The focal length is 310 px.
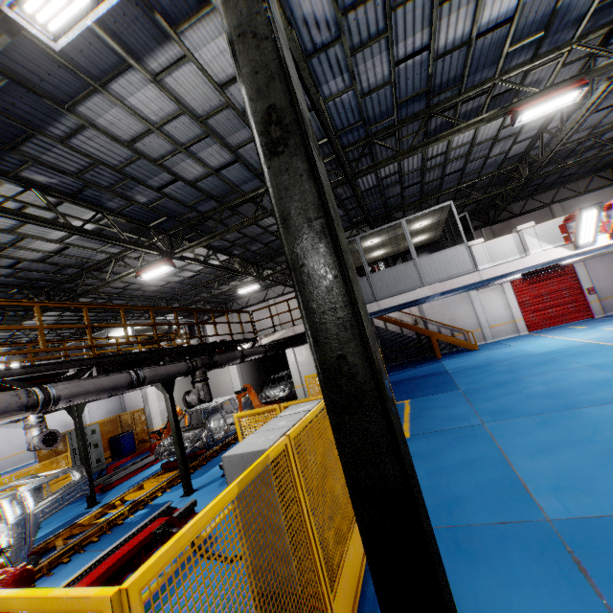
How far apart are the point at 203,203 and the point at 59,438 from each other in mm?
8911

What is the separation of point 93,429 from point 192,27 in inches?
667

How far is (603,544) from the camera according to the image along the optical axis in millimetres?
3570

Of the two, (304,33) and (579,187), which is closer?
(304,33)

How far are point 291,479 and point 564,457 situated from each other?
5.41 metres

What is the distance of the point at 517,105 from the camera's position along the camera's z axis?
28.3 ft

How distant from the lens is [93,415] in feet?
98.0

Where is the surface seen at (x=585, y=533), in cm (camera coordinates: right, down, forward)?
(346, 280, 379)

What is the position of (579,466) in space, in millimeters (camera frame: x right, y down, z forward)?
(4562, 2676, 5113)

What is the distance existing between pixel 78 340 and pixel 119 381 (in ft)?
18.2

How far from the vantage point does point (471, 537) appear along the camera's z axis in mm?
4219

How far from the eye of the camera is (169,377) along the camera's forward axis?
28.0 feet

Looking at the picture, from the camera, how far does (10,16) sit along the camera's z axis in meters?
3.82

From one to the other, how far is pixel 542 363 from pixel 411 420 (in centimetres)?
681

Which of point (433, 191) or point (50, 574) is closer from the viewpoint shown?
point (50, 574)

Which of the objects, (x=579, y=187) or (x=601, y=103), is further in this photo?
(x=579, y=187)

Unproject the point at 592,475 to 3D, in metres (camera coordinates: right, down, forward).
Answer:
(4.49, 2.66, 4.82)

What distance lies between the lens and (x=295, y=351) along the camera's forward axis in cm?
1803

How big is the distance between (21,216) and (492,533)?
11525 millimetres

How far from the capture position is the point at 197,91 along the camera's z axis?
6824 millimetres

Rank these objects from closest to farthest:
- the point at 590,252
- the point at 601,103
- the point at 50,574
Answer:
the point at 50,574 < the point at 601,103 < the point at 590,252

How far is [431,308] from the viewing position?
76.6 feet

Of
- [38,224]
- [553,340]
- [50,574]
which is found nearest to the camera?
[50,574]
